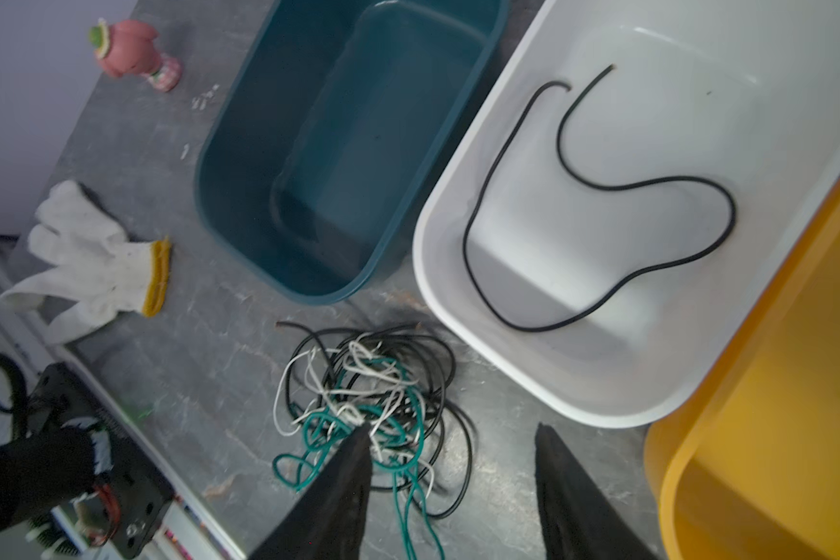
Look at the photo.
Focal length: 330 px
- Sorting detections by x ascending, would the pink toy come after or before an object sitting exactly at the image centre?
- Before
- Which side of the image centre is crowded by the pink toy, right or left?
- Left
